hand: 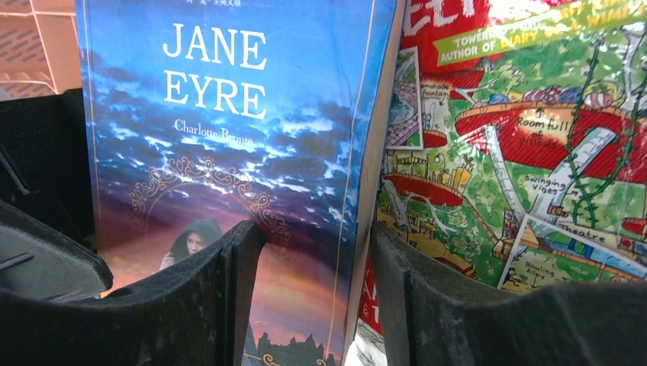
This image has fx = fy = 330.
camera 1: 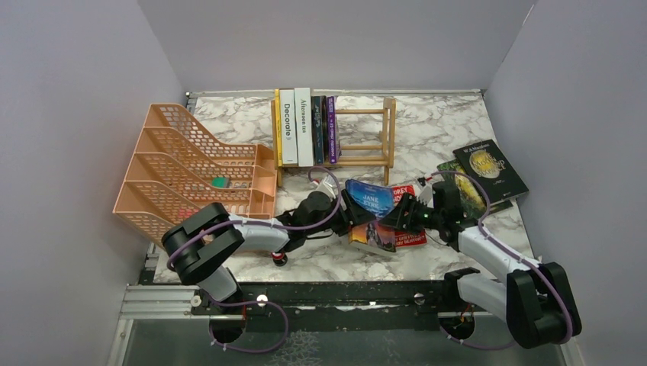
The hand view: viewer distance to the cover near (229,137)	14 cm
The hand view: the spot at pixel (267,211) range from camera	14 cm
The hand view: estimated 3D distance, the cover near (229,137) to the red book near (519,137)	11 cm
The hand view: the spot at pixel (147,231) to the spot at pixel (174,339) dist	11 cm
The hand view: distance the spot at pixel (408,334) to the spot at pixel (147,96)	14 cm
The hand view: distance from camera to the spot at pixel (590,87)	8 cm
